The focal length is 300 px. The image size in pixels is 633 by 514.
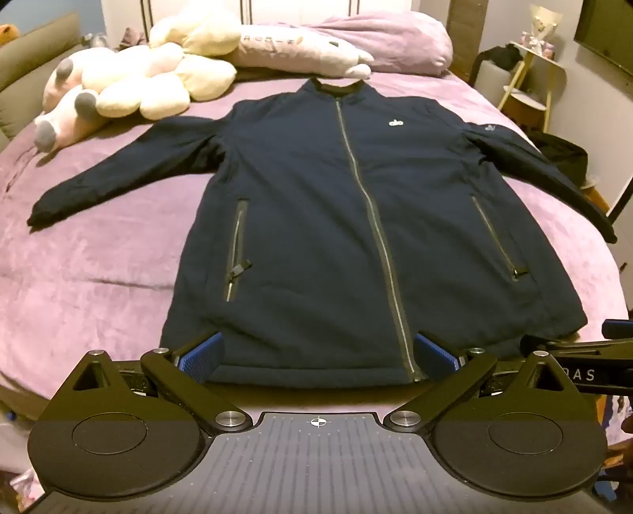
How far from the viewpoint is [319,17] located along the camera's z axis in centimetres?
164.7

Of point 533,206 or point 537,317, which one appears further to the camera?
point 533,206

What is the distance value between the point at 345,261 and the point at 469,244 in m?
0.17

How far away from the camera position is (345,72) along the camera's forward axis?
2.538 feet

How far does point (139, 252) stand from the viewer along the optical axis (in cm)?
36.9

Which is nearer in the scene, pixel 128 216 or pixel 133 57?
pixel 128 216

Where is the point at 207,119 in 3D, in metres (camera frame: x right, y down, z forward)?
(-0.226, -0.293, 0.533)

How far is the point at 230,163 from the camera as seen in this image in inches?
17.14

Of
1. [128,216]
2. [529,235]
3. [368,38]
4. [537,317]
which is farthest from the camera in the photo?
[368,38]

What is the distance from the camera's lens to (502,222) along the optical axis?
0.38 meters

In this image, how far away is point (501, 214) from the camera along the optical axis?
39.0 centimetres

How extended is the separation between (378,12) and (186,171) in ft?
3.09

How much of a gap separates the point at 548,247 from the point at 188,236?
509mm

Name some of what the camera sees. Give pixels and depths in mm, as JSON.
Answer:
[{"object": "dark navy zip jacket", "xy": [316, 221], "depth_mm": 373}, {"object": "purple bedspread", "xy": [99, 256], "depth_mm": 362}]

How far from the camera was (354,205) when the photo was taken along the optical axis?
0.39 metres

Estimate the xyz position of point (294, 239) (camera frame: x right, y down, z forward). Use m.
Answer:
(-0.026, -0.026, 0.354)

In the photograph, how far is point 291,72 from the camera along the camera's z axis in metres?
0.80

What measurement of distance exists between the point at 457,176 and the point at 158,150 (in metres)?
0.55
